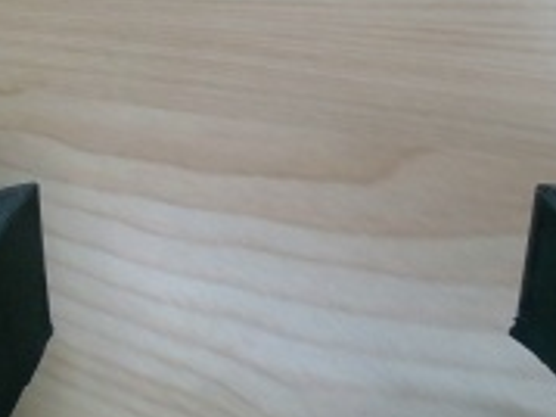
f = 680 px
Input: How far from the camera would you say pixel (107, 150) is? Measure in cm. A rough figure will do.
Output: Approx. 20 cm
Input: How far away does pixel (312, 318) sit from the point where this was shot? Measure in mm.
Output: Approx. 155 mm
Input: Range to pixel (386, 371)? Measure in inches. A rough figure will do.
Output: Approx. 6 in
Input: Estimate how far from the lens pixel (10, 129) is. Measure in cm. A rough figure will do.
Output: Approx. 21 cm
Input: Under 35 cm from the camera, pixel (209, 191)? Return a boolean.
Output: True
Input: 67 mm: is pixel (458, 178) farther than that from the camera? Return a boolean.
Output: True
